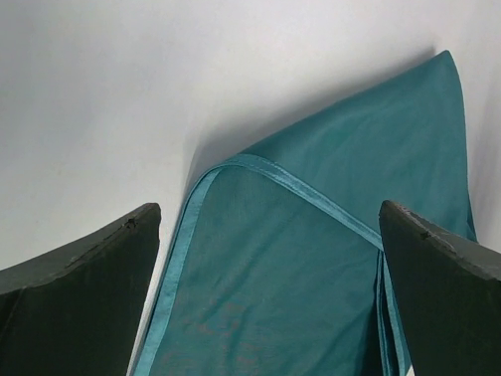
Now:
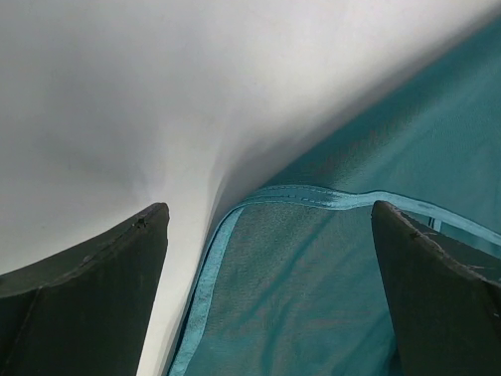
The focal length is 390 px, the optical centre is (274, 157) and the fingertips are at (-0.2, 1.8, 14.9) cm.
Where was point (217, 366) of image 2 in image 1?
[183, 362]
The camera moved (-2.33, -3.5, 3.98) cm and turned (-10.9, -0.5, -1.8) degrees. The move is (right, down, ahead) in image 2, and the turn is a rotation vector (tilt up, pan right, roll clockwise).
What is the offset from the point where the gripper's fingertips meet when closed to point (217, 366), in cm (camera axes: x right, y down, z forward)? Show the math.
Match in image 1: (183, 362)
Lens distortion: small
Corrected for the turn = (183, 362) rotated by (10.9, 0.5, 1.8) degrees = (188, 272)
Shift in y = 272 - 366 = -94 px
Pixels from centre = 272 - 157 = 115 px
Depth = (focal length * move down - pixels from centre * move ahead) / shift = (390 * (-3.5) - 115 * 3.98) / (-94) = (-1365 - 457.7) / (-94) = -1822.7 / (-94) = 19.4 cm
Right of the camera: about -2.9 cm
Down from the camera: about 10.6 cm
Offset = (right, down, depth) - fingertips = (-2.9, 10.6, 19.4) - (-0.2, 1.8, 14.9) = (-2.7, 8.8, 4.5) cm
Between the fingers? no
